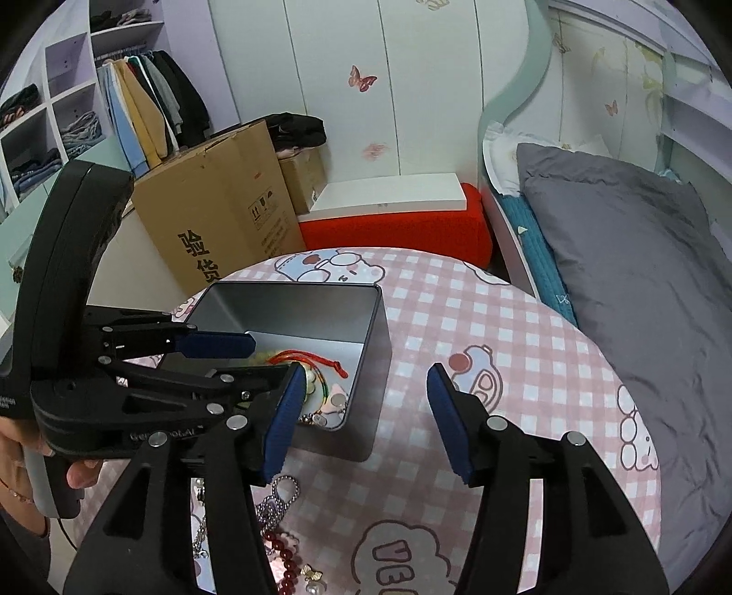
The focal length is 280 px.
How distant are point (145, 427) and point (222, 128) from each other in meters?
1.442

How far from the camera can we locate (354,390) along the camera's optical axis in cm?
12.4

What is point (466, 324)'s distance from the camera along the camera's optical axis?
0.720ft

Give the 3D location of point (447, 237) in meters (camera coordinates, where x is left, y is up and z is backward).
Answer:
(-0.318, 0.237, -1.048)

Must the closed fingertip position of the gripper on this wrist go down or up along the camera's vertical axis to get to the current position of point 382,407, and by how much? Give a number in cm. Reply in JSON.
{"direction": "down", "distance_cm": 3.8}

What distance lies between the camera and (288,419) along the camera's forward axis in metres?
0.091

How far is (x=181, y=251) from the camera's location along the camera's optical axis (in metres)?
0.816

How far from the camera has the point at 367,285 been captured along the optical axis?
17.2 centimetres

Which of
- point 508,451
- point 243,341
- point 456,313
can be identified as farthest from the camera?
point 456,313

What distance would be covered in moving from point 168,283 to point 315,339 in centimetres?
99.3

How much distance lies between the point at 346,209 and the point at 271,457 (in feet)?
3.593

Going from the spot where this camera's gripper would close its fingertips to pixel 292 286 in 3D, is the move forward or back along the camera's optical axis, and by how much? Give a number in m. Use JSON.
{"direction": "forward", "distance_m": 0.059}

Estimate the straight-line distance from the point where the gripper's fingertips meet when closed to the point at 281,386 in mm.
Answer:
45

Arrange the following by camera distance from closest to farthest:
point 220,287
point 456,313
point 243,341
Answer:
1. point 243,341
2. point 220,287
3. point 456,313

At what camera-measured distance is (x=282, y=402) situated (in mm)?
90

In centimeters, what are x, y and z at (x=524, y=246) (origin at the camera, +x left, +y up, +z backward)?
(-45.8, 14.9, -71.5)

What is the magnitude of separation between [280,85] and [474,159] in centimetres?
95.5

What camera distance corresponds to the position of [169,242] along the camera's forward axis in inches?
31.23

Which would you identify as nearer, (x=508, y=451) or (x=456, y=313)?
(x=508, y=451)

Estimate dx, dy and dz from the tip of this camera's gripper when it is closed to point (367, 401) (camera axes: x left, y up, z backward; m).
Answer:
(0.000, -0.019, -0.016)

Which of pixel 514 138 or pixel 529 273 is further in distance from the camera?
pixel 514 138

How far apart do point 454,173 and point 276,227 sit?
33.33 inches

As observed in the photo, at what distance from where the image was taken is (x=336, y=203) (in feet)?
3.683

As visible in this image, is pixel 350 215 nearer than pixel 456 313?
No

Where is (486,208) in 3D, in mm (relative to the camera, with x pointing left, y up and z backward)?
(-524, 390, -1104)

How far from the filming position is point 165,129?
0.771m

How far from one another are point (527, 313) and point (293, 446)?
21.2 cm
